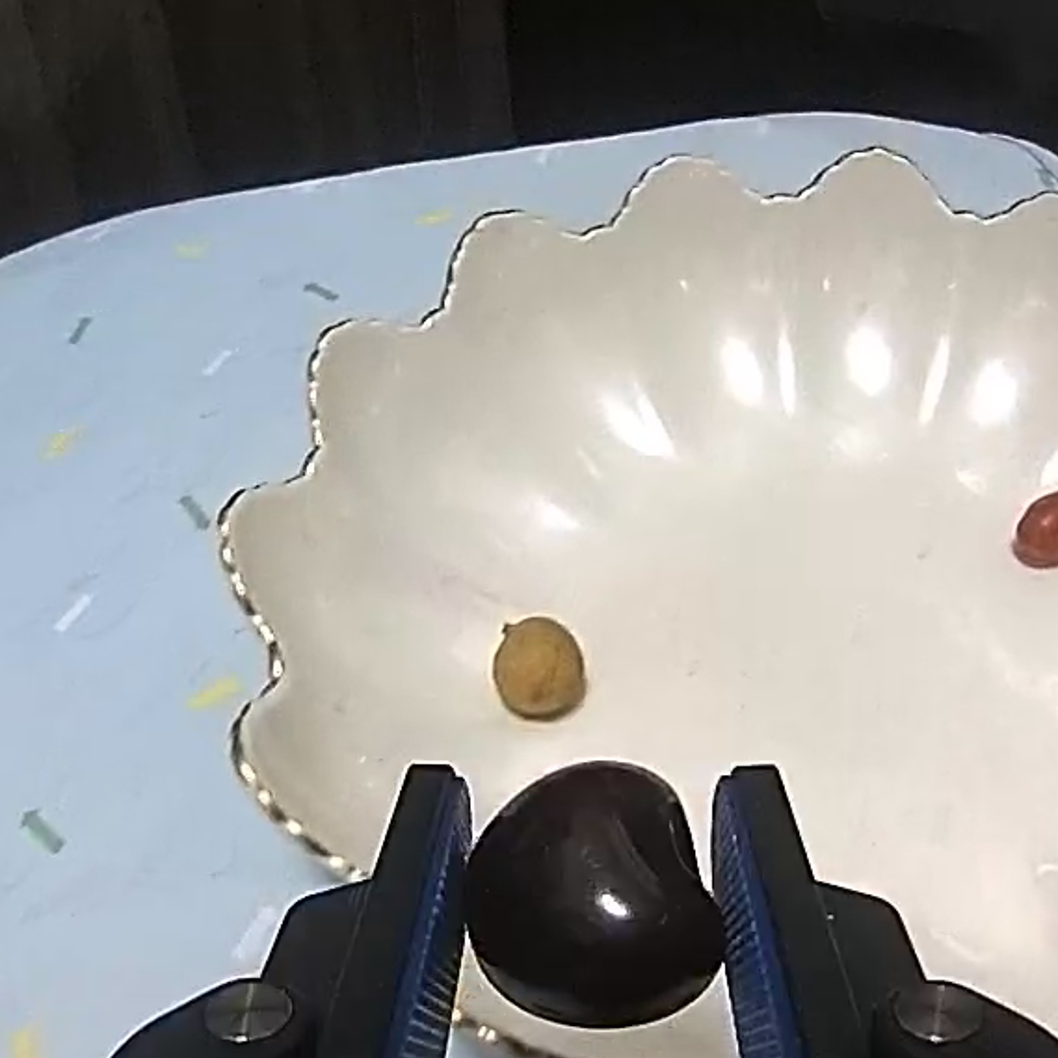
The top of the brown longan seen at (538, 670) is 2.6 centimeters above the work surface.
